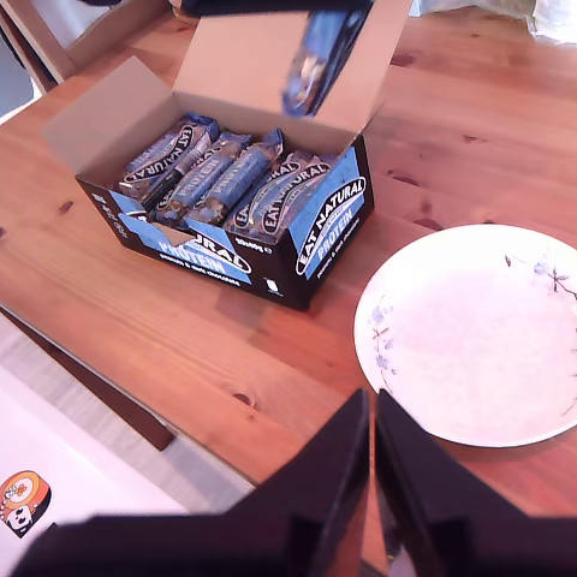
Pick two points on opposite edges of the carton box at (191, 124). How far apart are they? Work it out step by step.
Physical size ≈ 28.4 cm
Opposite edges: (72, 103), (365, 156)
Apparent size = √((365 − 72)² + (156 − 103)²) = 298 px
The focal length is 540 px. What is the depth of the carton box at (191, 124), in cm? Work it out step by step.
Depth = focal length × physical size ÷ apparent size = 540 × 28.4 ÷ 298 = 51.5 cm
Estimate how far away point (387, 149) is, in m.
0.60
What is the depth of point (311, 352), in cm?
44.9
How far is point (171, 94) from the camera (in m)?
0.57
